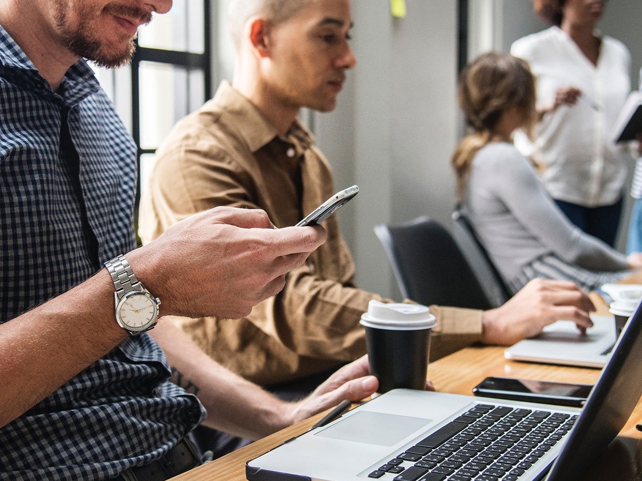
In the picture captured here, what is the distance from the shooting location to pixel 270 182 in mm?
1862

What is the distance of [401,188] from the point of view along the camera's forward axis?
3.50 meters

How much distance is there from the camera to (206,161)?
1.65 m

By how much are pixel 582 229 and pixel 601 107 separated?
0.61 metres

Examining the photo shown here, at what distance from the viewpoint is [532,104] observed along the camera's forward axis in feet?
9.86

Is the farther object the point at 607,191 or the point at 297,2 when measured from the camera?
the point at 607,191

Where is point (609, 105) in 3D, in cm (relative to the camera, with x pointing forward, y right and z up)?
(410, 141, 66)

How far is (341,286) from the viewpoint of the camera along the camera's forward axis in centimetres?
163

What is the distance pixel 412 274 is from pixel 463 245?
911mm

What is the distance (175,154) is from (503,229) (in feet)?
4.71

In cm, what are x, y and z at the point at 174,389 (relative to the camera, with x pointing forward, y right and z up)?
(119, -21, -22)

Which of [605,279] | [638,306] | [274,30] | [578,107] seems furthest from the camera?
[578,107]

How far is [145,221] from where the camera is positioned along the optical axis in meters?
1.75

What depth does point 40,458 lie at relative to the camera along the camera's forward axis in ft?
3.07

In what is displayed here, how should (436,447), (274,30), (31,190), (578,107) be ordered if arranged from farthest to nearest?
(578,107) > (274,30) > (31,190) > (436,447)

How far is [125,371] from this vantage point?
107cm

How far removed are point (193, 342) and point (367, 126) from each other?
6.69 ft

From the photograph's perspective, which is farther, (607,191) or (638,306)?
(607,191)

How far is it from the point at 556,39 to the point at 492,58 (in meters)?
1.25

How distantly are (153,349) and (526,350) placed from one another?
598mm

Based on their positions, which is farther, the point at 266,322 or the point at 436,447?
the point at 266,322

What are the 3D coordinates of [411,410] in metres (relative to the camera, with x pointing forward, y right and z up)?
(0.97, 0.10, -0.20)

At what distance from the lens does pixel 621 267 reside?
2764mm
